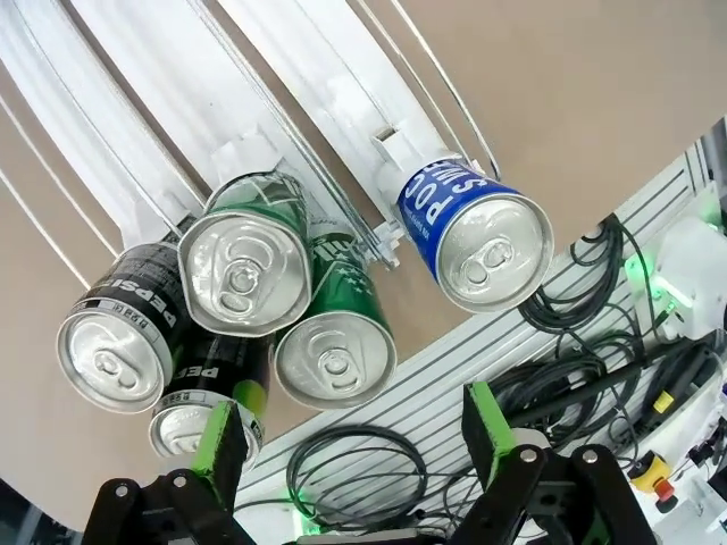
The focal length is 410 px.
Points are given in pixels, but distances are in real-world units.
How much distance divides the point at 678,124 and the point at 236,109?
38.4 cm

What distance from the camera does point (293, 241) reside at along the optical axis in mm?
143

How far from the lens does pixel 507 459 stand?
97mm

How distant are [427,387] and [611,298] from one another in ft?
0.999

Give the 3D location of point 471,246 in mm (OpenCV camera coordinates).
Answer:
(42, -12, 154)

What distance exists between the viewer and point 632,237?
0.449 m

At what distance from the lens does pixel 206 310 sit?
0.150 m

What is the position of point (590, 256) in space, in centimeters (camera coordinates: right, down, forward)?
(30.3, -2.9, 49.3)

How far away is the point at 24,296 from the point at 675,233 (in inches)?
30.76

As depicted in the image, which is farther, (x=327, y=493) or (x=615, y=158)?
(x=327, y=493)

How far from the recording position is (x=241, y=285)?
14.6 cm

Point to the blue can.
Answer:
(483, 233)

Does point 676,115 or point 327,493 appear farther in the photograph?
point 327,493

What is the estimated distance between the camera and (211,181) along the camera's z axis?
25.6 centimetres

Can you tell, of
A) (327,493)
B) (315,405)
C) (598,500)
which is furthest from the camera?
(327,493)

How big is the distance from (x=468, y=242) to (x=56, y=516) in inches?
25.94

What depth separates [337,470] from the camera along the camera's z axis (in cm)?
59.2

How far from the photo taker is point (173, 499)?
84 mm
